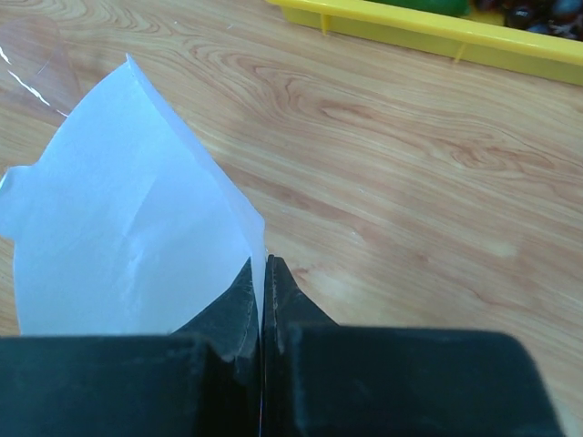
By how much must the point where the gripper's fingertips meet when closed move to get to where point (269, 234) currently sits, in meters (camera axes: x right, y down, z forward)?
(-0.006, -0.002, 0.227)

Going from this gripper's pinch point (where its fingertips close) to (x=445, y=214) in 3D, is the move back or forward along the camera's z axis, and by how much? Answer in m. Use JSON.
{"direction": "forward", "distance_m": 0.206}

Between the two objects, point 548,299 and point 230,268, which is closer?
point 230,268

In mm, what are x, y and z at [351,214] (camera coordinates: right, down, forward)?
(54, -4, 366)

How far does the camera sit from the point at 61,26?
44.3 cm

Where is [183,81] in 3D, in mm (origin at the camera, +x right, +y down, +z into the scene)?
(-116, -147, 409)

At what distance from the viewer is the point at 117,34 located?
0.429 m

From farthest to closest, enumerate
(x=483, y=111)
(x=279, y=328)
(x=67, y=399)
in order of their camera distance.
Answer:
(x=483, y=111), (x=279, y=328), (x=67, y=399)

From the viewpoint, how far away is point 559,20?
1.044ft

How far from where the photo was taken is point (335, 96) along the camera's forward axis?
0.383m

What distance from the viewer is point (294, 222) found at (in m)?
0.373

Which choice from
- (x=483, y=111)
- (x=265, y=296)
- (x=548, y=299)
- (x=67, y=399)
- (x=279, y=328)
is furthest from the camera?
(x=483, y=111)

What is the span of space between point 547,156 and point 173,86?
0.362 meters

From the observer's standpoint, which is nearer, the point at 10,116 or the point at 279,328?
the point at 279,328

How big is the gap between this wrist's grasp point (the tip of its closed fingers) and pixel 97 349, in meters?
0.116

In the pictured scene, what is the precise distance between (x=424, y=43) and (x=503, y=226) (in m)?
0.175

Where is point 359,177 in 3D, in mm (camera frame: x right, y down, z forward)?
(63, -38, 369)

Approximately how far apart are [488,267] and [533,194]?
0.073 meters

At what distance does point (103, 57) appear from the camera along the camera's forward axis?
428mm

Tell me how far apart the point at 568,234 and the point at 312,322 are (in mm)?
340

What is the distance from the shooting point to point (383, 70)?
1.242 ft

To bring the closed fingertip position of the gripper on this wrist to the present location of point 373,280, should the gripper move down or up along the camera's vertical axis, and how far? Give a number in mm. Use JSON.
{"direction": "down", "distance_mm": 39}

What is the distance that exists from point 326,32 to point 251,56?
3.10 inches

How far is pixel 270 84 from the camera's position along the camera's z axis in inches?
15.53

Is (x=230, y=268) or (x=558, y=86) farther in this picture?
(x=558, y=86)

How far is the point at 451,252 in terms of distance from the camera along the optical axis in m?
0.350

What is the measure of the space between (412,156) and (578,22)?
0.510 feet
